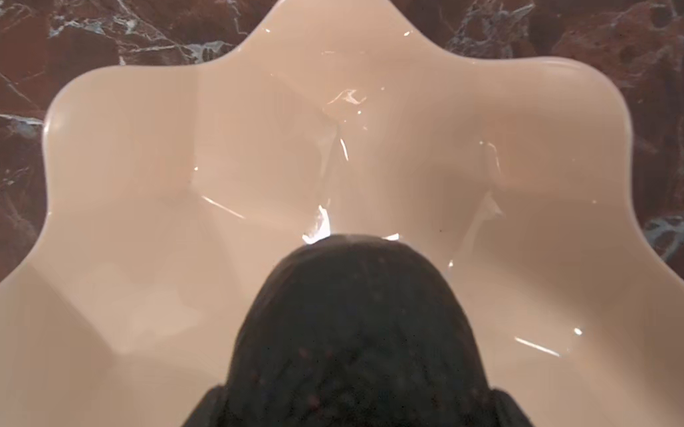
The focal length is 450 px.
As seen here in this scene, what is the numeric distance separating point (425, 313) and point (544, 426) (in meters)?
0.12

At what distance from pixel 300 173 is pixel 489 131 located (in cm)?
8.1

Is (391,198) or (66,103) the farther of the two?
(391,198)

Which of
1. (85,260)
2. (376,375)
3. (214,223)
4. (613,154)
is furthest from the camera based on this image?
(214,223)

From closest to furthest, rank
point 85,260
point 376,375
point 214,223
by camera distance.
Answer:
point 376,375 → point 85,260 → point 214,223

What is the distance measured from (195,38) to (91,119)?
0.283 feet

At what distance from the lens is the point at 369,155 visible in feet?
0.63

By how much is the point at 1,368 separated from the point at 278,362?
5.05 inches

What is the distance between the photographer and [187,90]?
16.6cm

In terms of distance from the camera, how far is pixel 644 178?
0.680 feet

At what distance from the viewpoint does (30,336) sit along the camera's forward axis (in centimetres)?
16.7

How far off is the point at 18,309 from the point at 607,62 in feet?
0.87

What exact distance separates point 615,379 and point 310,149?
13.9 cm

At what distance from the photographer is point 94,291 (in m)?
0.18

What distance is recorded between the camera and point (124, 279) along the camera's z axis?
18.4 centimetres

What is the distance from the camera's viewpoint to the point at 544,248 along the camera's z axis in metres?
0.18

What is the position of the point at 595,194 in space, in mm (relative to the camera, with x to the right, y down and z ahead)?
(90, -7, 159)

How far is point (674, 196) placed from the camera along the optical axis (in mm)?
206

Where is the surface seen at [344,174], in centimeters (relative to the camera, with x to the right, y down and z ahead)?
(0.1, -1.7, 19.8)

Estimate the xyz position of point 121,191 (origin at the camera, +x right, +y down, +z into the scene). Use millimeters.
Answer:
(-83, -9, 173)

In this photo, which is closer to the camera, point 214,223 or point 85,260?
point 85,260

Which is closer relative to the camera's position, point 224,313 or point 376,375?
point 376,375

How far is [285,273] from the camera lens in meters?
0.10
